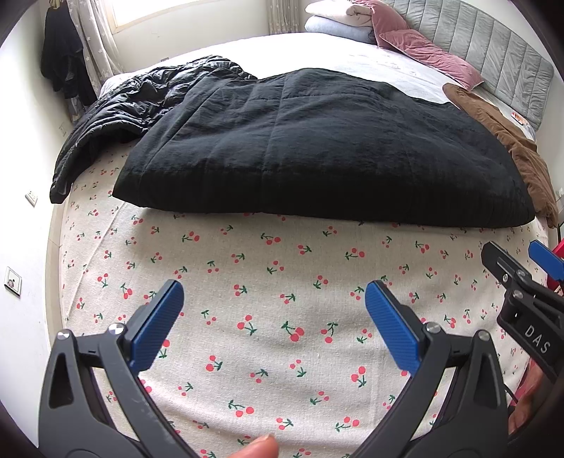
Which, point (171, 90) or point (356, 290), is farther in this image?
point (171, 90)

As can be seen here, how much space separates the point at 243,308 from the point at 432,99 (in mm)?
735

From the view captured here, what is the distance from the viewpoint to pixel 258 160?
17.6 centimetres

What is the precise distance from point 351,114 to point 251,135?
114 millimetres

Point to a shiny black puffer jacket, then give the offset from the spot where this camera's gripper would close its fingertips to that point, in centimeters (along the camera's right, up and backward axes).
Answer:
[116,116], offset (-28.6, 22.7, -14.3)

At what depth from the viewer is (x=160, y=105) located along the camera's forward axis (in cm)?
35.8

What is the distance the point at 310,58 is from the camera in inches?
23.42

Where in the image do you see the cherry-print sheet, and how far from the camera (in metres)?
(268, 268), 0.182 metres

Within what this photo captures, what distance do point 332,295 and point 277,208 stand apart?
8.8 centimetres

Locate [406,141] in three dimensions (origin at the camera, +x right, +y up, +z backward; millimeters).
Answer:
(130, 83, -177)

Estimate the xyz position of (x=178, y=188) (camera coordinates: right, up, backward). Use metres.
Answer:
(-0.092, 0.034, -0.188)

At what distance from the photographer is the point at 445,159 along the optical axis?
0.551 feet

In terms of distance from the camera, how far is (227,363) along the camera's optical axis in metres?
0.133

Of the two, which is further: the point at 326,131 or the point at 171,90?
the point at 171,90

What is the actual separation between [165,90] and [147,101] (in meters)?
0.054

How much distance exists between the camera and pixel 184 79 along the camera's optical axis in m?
0.378

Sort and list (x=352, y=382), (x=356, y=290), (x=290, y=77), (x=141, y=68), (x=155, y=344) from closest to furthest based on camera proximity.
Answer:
(x=155, y=344) → (x=352, y=382) → (x=356, y=290) → (x=290, y=77) → (x=141, y=68)

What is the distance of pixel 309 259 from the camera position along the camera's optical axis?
0.187 m

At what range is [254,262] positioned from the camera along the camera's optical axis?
0.184 metres
